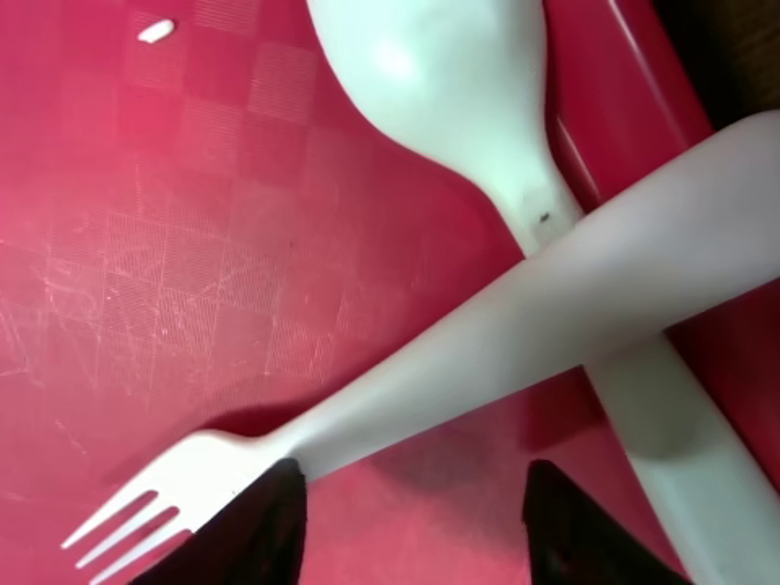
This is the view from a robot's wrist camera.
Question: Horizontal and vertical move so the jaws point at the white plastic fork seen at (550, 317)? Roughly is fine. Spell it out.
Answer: Two centimetres to the right, three centimetres up

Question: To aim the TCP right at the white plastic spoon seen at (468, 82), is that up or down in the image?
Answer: Up

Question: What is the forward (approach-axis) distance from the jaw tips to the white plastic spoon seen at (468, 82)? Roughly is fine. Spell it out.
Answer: Two centimetres

